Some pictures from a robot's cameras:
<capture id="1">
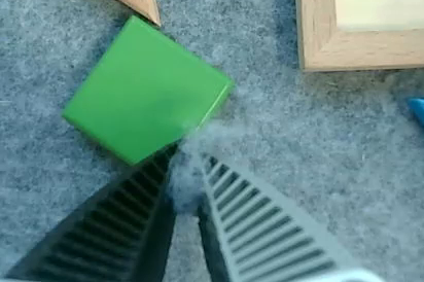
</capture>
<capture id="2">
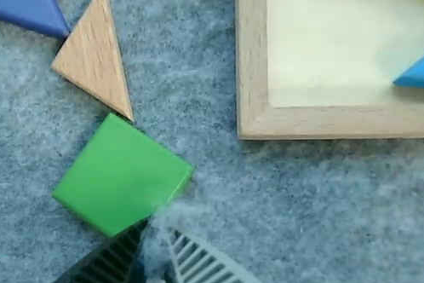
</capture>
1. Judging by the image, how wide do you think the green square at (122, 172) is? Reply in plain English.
It measures about 3.3 cm.
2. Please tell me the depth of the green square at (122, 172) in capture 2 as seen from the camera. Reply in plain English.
The green square at (122, 172) in capture 2 sits about 12.9 cm away.
